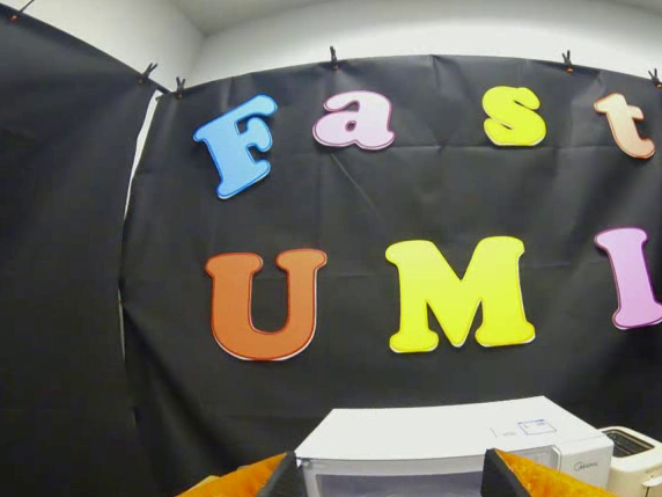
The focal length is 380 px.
Subtracting the depth of the surface at 654,293 from that of the surface at 510,22 gives 20in.
The z-distance from the camera to the surface at 339,271 is 34in.
Between the surface at 661,242 and the surface at 657,392, the one more in the foreground is the surface at 657,392.
The surface at 645,211 sits 28in from the camera.
From the viewpoint of this photo, the surface at 528,360 is 28in away.
